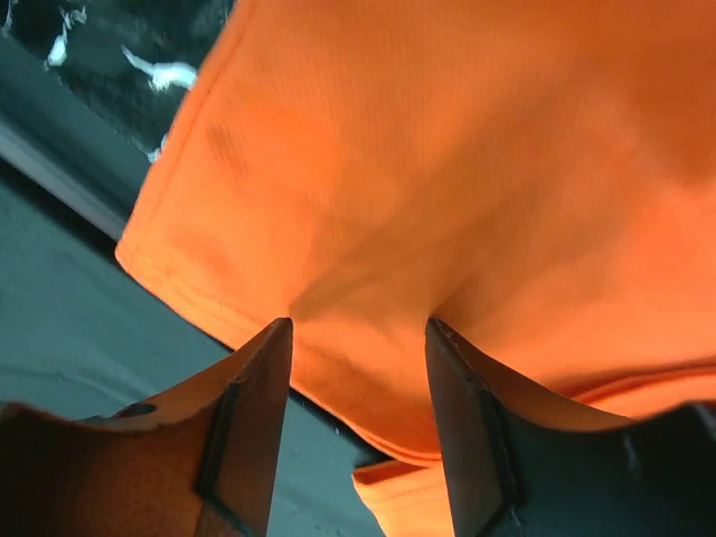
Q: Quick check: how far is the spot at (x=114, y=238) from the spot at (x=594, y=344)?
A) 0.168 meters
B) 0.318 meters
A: A)
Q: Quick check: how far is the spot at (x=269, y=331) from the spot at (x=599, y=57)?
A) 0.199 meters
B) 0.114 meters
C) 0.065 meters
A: B)
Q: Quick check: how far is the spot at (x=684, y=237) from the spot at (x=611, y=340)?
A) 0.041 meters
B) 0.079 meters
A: A)
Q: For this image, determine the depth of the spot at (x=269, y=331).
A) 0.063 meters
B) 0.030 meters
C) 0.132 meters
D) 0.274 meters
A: C)
